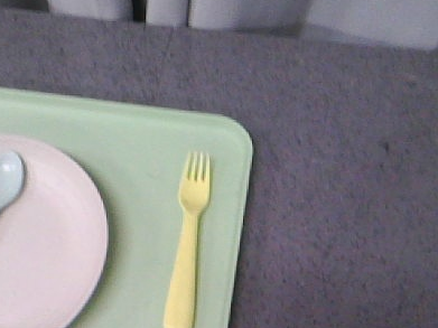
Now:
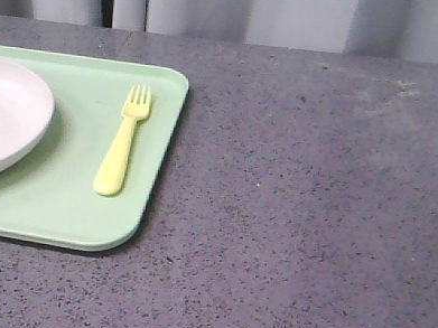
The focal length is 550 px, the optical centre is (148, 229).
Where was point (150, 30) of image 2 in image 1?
[194, 25]
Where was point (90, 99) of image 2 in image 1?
[139, 168]
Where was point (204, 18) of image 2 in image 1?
[261, 6]
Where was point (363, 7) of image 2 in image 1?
out of view
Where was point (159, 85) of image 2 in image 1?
[216, 139]
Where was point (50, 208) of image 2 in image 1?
out of view
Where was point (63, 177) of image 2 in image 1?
[128, 309]
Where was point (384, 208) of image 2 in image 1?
out of view
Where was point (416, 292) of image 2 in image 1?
out of view
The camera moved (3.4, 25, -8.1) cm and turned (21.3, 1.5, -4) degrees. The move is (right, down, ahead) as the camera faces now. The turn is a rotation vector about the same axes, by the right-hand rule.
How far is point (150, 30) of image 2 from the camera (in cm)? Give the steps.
In image 1: (194, 25)
Lens distortion: small
Corrected for the turn = (194, 25) rotated by (-21.3, -1.5, 4) degrees = (183, 241)
Shift in y = 241 - 30 = 211 px
Pixels from centre = 241 - 229 = 12 px
Depth = (focal length × move down - pixels from centre × move ahead) / shift = (550 × 25 - 12 × (-8.1)) / 211 = (13750 - (-97.2)) / 211 = 13847.2 / 211 = 65.6 cm
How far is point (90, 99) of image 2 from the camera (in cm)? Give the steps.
In image 1: (139, 168)
Lens distortion: small
Corrected for the turn = (139, 168) rotated by (-21.3, -1.5, 4) degrees = (121, 375)
Shift in y = 375 - 99 = 276 px
Pixels from centre = 375 - 229 = 146 px
Depth = (focal length × move down - pixels from centre × move ahead) / shift = (550 × 25 - 146 × (-8.1)) / 276 = (13750 - (-1182.6)) / 276 = 14932.6 / 276 = 54.1 cm
